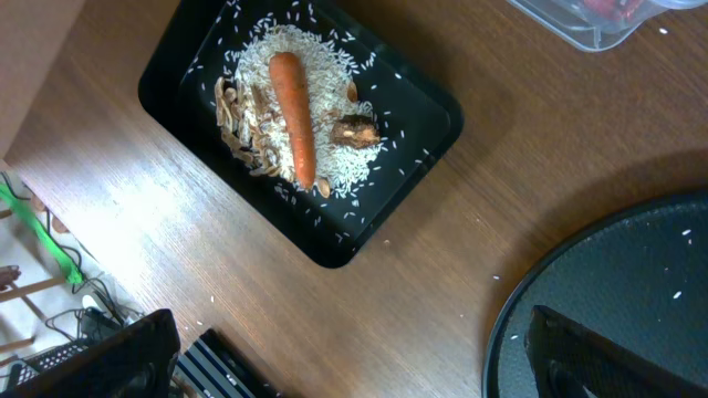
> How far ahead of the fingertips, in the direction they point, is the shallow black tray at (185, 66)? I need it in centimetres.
32.4 cm
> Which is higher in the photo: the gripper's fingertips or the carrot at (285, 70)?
the carrot at (285, 70)
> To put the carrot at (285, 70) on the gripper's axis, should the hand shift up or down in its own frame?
up
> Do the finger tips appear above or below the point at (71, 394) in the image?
above
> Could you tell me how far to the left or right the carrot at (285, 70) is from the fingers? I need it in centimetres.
6.2 cm to the left
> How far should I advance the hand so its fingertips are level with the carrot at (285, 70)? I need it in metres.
0.266 m
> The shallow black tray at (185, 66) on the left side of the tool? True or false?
true
